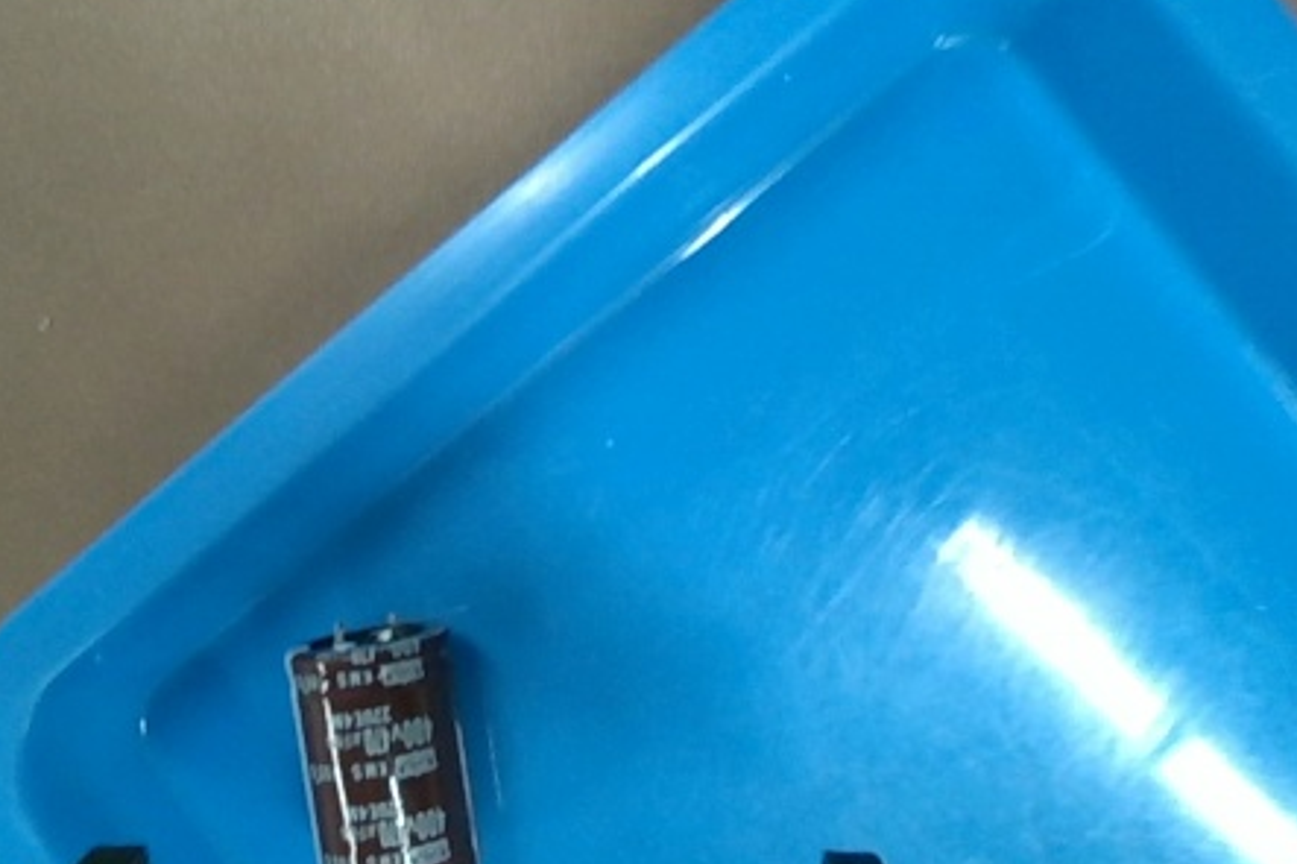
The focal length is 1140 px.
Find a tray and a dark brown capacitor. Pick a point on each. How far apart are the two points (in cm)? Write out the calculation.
Tray: pixel (929, 449), depth ~ 21.2 cm
Dark brown capacitor: pixel (382, 742), depth ~ 19.5 cm
Offset in the image plane ~ 11.2 cm
Depth offset = 21.2 - 19.5 = 1.7 cm
Total distance = sqrt(offset in the image plane**2 + depth offset**2) = sqrt(11.2**2 + 1.7**2) = 11.3 cm
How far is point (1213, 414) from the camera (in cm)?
20.7
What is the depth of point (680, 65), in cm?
18.4
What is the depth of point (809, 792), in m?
0.217
